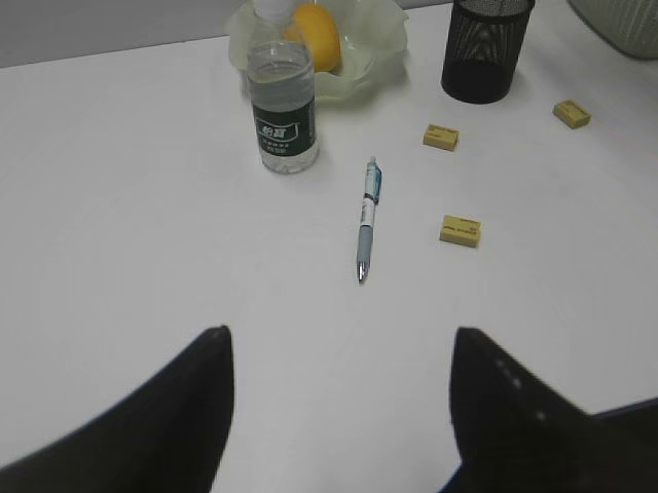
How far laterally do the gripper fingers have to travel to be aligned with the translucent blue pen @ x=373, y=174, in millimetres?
38 millimetres to the right
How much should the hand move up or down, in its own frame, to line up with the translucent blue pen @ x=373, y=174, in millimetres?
51 millimetres down
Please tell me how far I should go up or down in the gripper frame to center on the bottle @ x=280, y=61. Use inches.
2.2 inches up
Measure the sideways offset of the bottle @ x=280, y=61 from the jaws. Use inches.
1.8 inches to the left
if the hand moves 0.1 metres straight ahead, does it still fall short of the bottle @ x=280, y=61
yes
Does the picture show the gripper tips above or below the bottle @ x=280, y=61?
below
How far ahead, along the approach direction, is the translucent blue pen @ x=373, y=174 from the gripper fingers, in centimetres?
roughly 37.6 centimetres
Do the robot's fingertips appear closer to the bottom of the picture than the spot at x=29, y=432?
no
